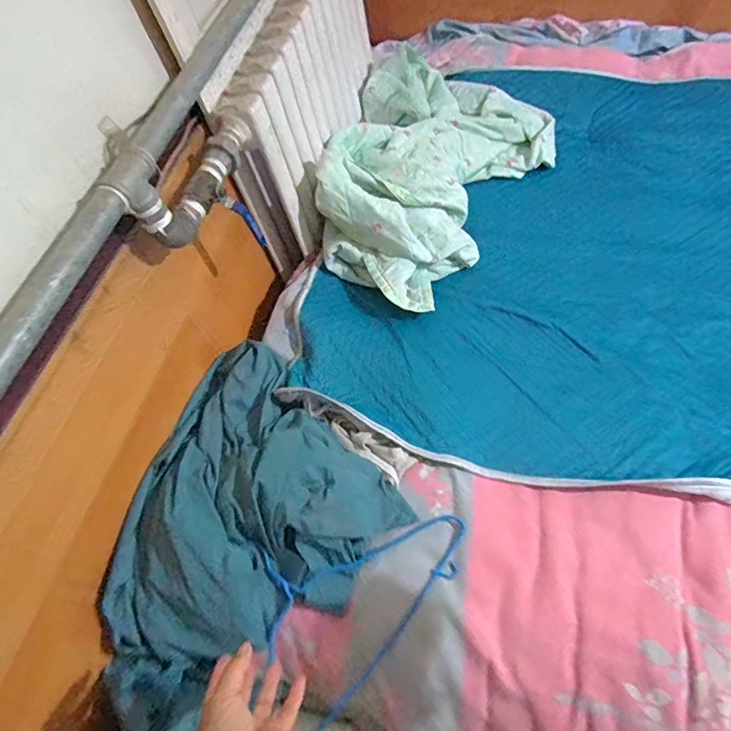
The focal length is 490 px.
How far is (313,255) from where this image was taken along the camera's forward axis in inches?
39.34

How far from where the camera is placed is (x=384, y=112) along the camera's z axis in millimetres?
1211

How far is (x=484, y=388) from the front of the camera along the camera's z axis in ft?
2.631

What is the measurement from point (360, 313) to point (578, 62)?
97.6 cm

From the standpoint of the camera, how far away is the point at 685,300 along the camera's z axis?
88.7 centimetres

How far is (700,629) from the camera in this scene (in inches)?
24.03

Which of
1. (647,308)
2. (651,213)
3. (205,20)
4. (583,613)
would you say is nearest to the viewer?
(583,613)

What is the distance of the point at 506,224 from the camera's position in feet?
3.338

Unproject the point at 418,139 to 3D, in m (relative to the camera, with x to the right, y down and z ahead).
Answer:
(0.113, -0.485, 1.053)

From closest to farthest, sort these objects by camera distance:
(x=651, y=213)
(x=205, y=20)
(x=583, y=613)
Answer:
(x=583, y=613) < (x=205, y=20) < (x=651, y=213)

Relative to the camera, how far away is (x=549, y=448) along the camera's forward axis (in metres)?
0.727

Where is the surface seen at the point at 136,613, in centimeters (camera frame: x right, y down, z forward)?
(-30.1, 32.6, 64.5)

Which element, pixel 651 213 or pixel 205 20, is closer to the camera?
pixel 205 20

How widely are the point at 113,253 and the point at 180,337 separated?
18.5 centimetres

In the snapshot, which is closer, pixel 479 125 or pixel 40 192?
pixel 40 192

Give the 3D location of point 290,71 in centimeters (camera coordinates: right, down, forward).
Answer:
(-13.2, -52.2, 87.1)

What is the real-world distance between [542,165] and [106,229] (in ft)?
2.995

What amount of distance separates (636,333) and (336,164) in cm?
61.0

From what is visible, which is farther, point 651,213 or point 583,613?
point 651,213

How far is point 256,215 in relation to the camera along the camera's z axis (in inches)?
36.95

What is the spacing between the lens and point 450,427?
0.761 metres

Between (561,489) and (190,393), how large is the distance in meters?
0.593

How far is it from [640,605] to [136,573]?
0.655 metres
